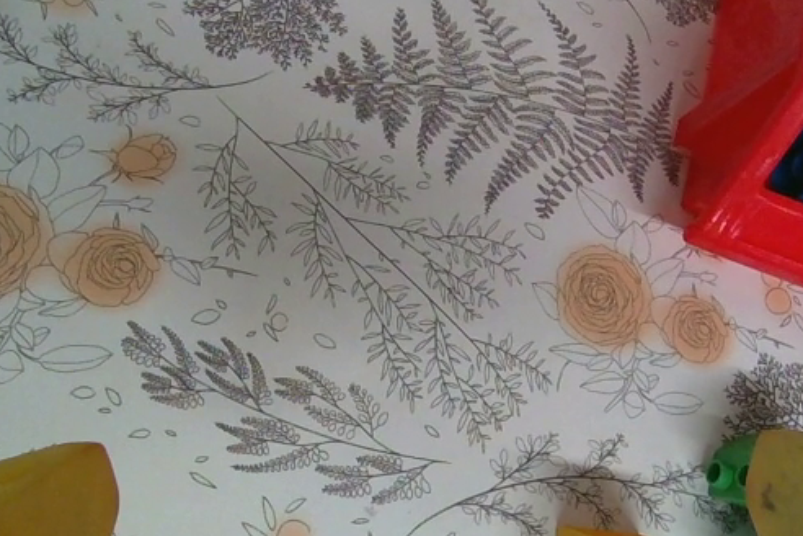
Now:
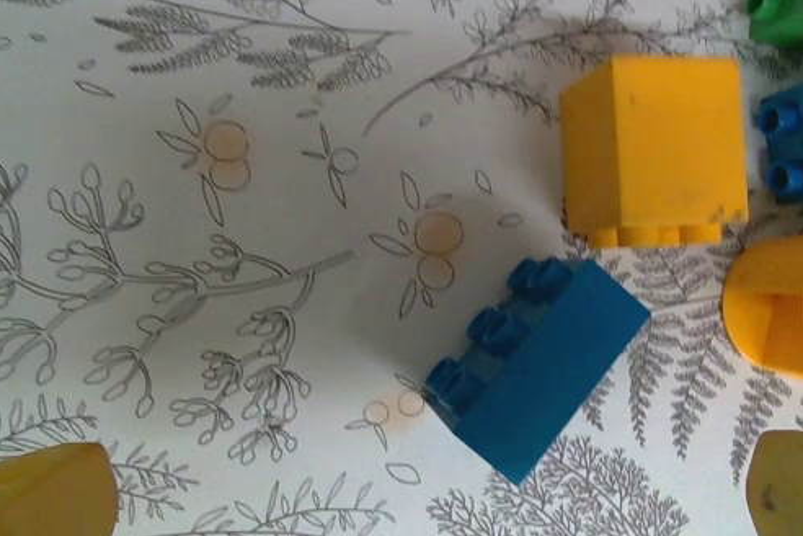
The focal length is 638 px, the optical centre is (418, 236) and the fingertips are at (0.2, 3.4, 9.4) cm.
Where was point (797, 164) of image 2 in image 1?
out of view
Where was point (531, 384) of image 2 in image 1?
out of view
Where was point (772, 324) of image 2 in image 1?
out of view
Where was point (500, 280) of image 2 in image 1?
out of view
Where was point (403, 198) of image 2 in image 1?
out of view
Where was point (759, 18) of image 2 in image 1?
[716, 487]
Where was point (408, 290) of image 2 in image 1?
out of view
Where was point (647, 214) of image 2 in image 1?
out of view
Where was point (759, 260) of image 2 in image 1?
out of view
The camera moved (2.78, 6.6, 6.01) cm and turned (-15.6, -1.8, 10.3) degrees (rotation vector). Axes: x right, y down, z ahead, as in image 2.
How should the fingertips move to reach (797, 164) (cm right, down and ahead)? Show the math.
Same point in image 1: out of view, so can't triangulate
Estimated depth ~ 17.1 cm
Right of the camera ~ 10.3 cm
Down from the camera ~ -2.0 cm
Offset = (right, down, depth) - fingertips = (10.3, -2.0, 17.1) - (0.2, 3.4, 9.4) = (10.1, -5.4, 7.7) cm
If I closed now, would that point be between the fingertips? no
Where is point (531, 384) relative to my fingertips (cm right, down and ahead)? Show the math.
Same point in image 1: out of view, so can't triangulate
Estimated depth ~ 13.4 cm
Right of the camera = (x - centre x) * depth / focal length = (531 - 418) * 13.4 / 638 = 2.4 cm
Down from the camera = (y - centre y) * depth / focal length = (384 - 236) * 13.4 / 638 = 3.1 cm
Offset = (right, down, depth) - fingertips = (2.4, 3.1, 13.4) - (0.2, 3.4, 9.4) = (2.2, -0.3, 4.0) cm
If I closed now, would that point be between the fingertips? no
